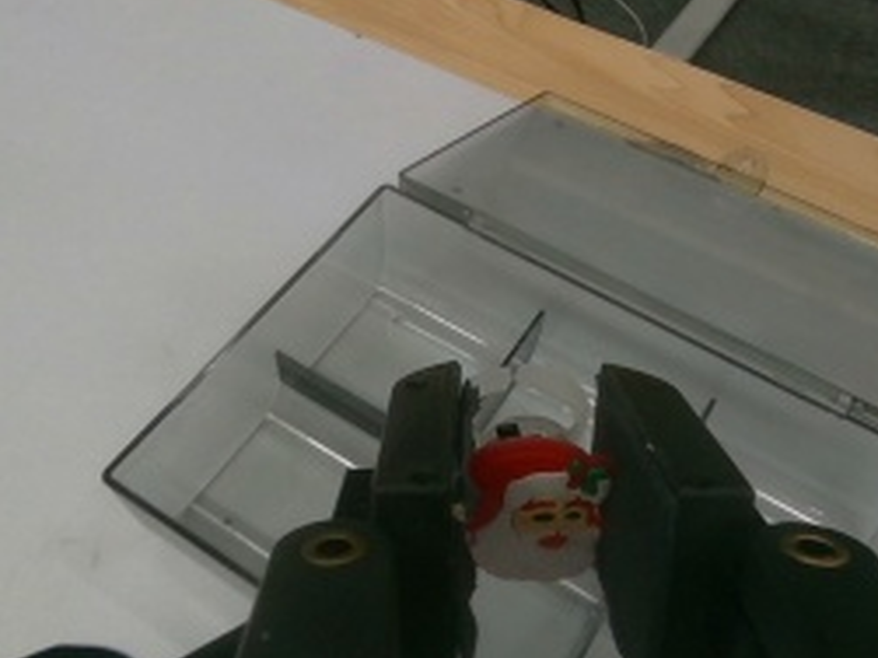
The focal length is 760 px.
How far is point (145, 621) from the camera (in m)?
0.212
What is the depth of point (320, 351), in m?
0.250
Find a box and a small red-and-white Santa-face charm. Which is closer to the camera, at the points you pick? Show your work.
Box: pixel (767, 316), depth ≈ 27.7 cm
Small red-and-white Santa-face charm: pixel (540, 481), depth ≈ 8.8 cm
Comparison: 8.8 < 27.7
Answer: small red-and-white Santa-face charm
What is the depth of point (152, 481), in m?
0.204
